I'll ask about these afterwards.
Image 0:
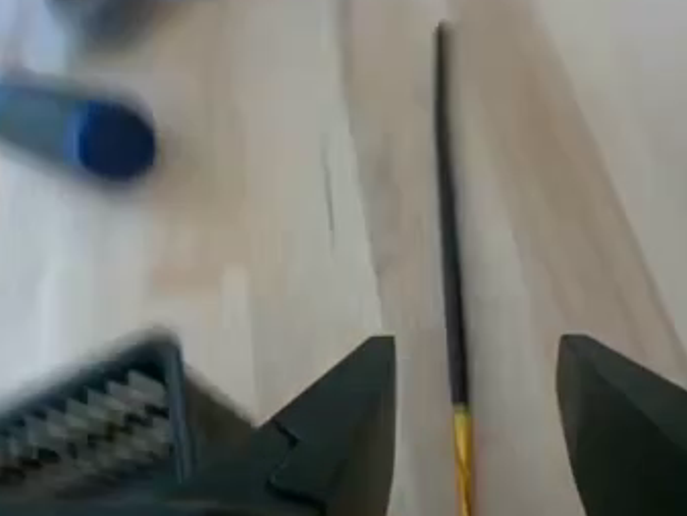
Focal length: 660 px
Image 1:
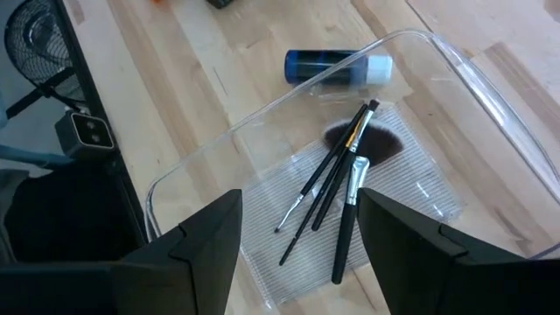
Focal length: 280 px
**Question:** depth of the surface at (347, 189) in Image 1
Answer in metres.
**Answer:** 0.27 metres

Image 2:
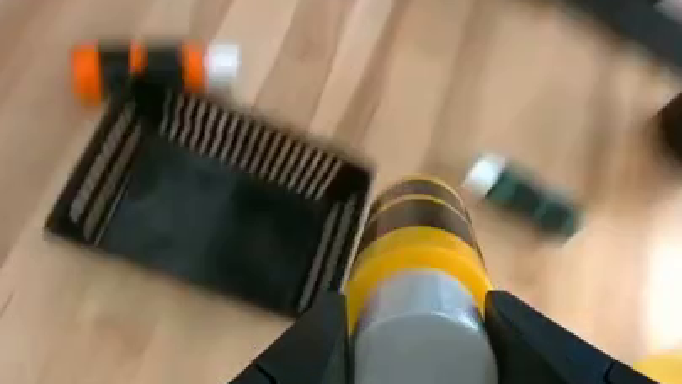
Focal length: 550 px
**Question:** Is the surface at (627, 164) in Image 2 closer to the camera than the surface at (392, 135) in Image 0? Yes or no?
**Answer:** No

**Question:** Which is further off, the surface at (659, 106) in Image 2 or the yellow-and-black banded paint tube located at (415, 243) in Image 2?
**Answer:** The surface at (659, 106) in Image 2

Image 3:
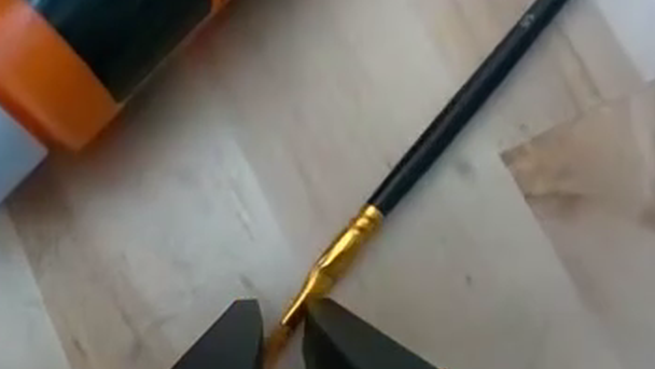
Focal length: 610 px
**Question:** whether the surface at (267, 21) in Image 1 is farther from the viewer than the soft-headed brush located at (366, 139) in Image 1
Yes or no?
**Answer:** Yes

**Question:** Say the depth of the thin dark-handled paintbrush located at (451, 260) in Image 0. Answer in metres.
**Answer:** 0.19 metres

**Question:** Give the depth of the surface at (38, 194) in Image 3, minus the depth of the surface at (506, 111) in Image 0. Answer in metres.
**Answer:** -0.09 metres

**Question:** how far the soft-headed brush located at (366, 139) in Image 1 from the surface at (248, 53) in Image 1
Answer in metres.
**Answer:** 0.17 metres

